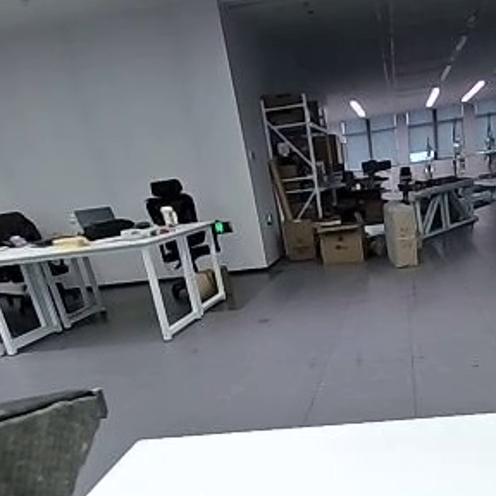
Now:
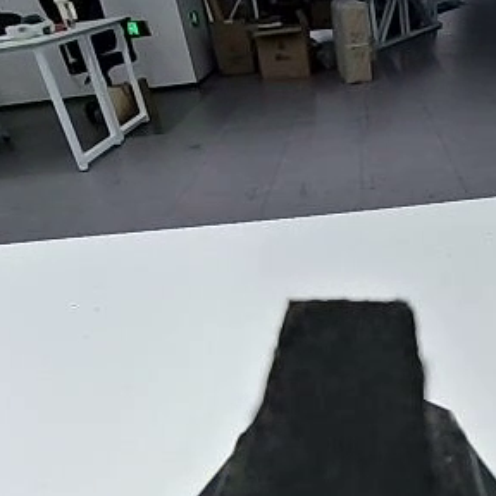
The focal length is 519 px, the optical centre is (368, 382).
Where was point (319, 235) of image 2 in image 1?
[405, 437]
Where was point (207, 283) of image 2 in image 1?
[321, 477]
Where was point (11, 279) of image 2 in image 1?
[168, 469]
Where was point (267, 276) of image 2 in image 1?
[368, 473]
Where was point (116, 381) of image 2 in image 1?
out of view
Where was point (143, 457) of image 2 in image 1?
out of view
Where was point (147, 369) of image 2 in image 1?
out of view
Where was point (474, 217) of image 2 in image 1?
out of view
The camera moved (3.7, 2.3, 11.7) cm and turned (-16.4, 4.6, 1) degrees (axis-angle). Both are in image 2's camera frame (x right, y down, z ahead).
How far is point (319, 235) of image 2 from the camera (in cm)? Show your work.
In image 1: (405, 437)
Lens distortion: small
Without the rotation = (405, 437) rotated by (16.4, -4.6, -1) degrees = (363, 287)
Shift in y = 287 - 235 = 52 px
Pixels from centre = 287 - 382 = -95 px
Depth = (focal length * move down - pixels from centre * move ahead) / shift = (519 * 2.3 - (-95) * 11.7) / 52 = (1193.7 - (-1111.5)) / 52 = 2305.2 / 52 = 44.3 cm
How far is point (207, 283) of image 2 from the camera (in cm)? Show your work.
In image 1: (321, 477)
Lens distortion: small
Without the rotation = (321, 477) rotated by (16.4, -4.6, -1) degrees = (279, 329)
Shift in x = 279 - 207 = 72 px
Pixels from centre = 279 - 368 = -89 px
Depth = (focal length * move right - pixels from centre * move ahead) / shift = (519 * 3.7 - (-89) * 11.7) / 72 = (1920.3 - (-1041.3)) / 72 = 2961.6 / 72 = 41.1 cm
